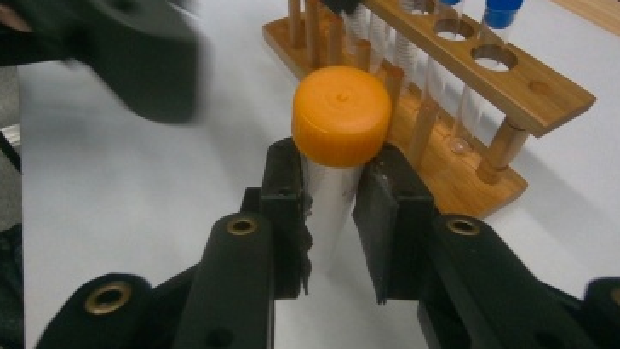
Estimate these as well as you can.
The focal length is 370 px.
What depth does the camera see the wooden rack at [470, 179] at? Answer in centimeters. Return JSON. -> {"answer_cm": 22.6}
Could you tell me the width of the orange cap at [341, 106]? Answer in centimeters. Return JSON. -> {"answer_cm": 1.7}
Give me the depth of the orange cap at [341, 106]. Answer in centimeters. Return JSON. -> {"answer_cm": 6.4}
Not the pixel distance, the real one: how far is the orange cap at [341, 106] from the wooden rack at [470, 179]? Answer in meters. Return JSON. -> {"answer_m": 0.193}
